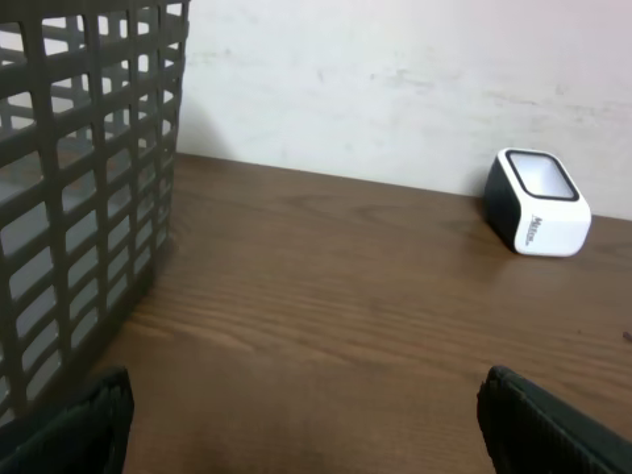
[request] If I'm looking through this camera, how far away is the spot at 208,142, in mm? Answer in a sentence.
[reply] From where the picture was taken, the spot at 208,142 is about 606 mm away.
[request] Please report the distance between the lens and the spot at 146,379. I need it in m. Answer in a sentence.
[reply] The spot at 146,379 has a depth from the camera of 0.282 m.
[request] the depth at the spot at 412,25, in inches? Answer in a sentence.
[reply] Looking through the camera, the spot at 412,25 is about 20.4 in away.
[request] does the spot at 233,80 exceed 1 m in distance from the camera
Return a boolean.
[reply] False
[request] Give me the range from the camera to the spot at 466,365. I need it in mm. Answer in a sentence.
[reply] The distance from the camera to the spot at 466,365 is 339 mm.
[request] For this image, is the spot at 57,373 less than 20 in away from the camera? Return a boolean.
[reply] True
